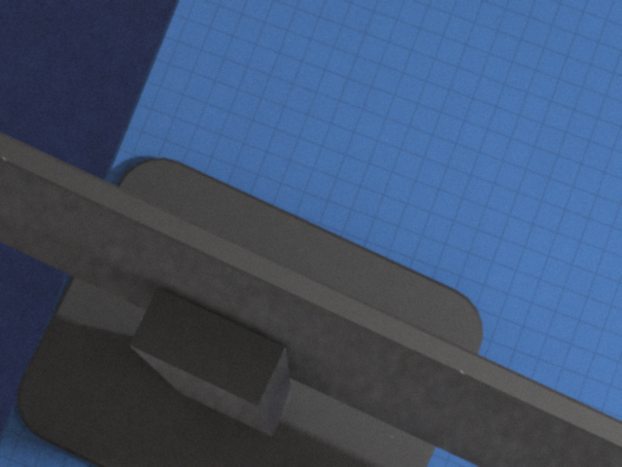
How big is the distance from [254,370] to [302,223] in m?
0.290

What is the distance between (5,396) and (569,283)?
0.957 m

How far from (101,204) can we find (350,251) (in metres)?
0.440

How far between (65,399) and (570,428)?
0.475 meters

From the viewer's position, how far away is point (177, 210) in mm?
944

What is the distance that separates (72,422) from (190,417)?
2.53 inches

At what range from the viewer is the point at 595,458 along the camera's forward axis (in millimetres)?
552

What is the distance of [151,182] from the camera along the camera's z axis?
0.947 m

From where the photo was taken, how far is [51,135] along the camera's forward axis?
1.820 meters

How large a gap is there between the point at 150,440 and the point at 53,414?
0.054m

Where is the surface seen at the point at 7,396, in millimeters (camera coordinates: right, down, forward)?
(-316, 169, 1775)

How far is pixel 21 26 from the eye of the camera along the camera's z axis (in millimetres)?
1839

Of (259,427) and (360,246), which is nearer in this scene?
(259,427)

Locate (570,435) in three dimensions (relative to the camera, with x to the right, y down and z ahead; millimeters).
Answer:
(79, 61, 520)

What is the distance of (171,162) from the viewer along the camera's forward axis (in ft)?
3.112

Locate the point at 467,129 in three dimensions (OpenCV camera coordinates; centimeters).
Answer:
(8.8, -5.8, 96.2)

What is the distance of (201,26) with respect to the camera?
3.188ft

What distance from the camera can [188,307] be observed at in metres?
0.664

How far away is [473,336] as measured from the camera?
36.74 inches

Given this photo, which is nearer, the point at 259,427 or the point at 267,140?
the point at 259,427
